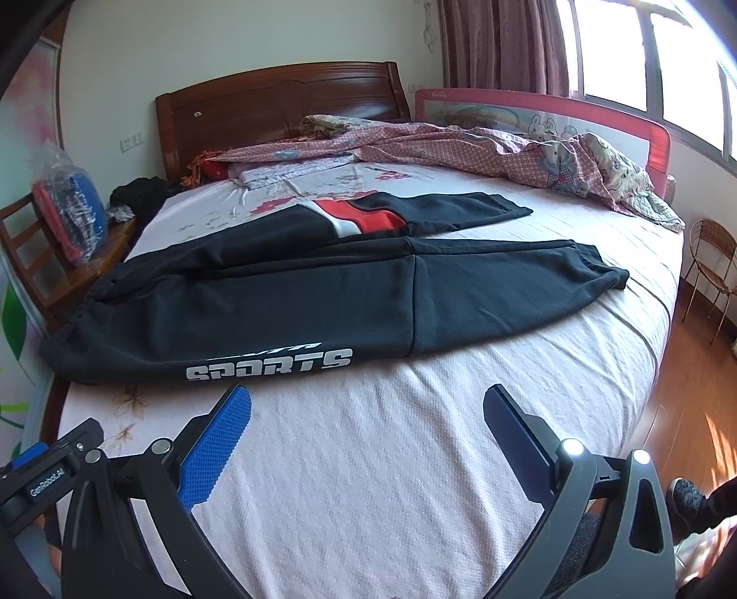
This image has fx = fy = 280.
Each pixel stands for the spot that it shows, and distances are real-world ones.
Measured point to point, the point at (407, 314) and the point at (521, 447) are 0.19 meters apart.
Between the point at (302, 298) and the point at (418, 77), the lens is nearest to the point at (302, 298).
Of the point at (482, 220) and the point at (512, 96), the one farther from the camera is the point at (512, 96).
